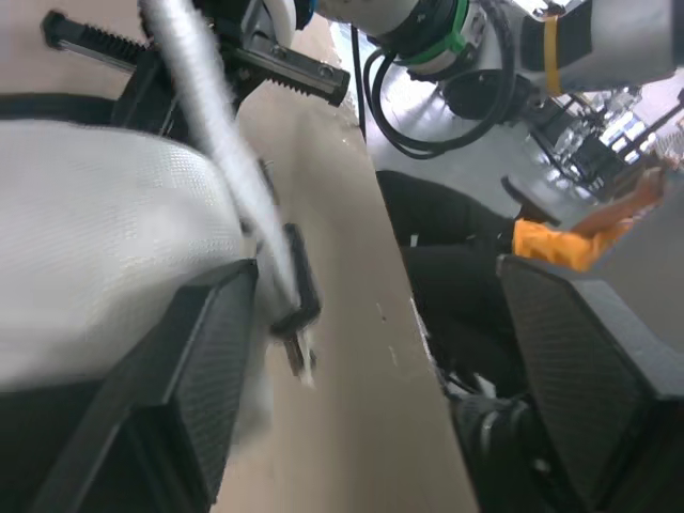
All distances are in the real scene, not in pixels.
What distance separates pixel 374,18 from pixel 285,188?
Around 12.2 cm.

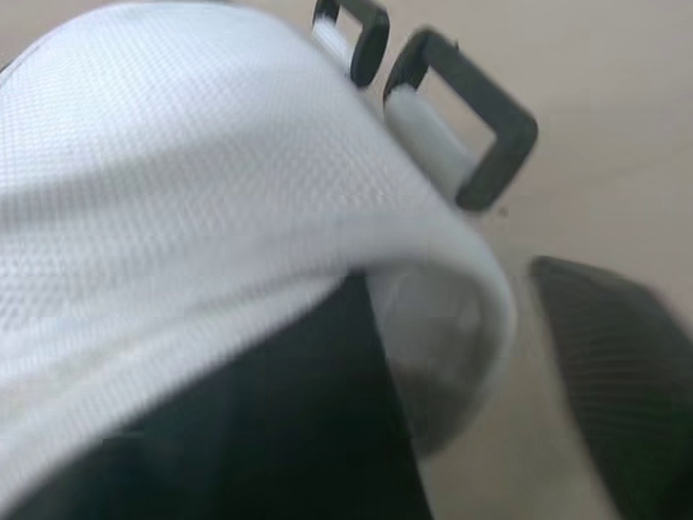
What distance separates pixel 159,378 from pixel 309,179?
Around 3.3 cm.

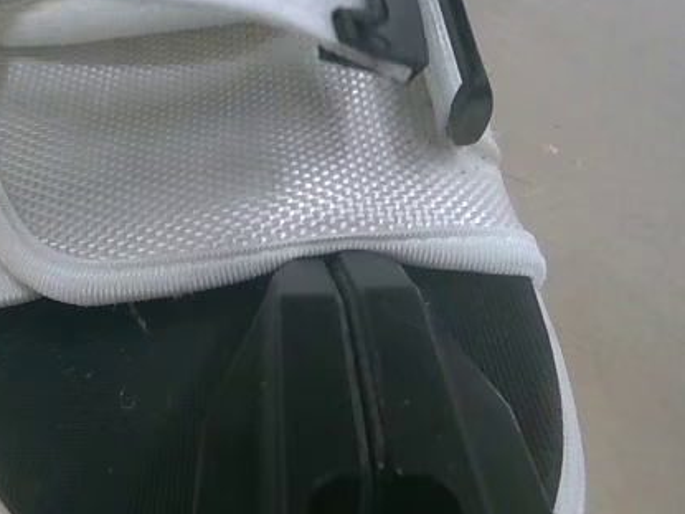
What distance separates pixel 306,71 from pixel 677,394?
Around 8.0 cm.

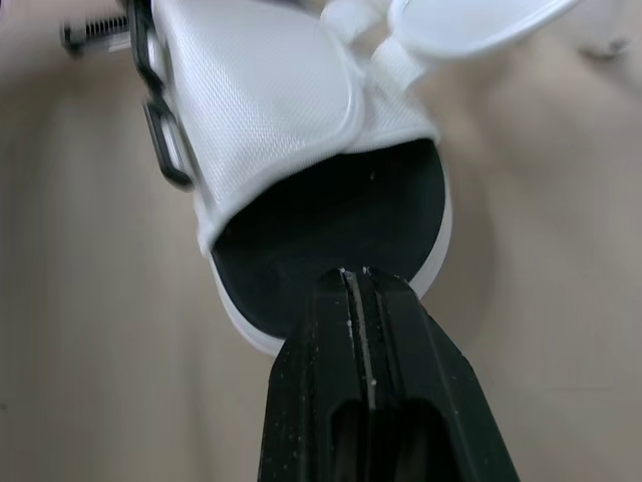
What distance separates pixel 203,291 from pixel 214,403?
Around 3.6 cm.

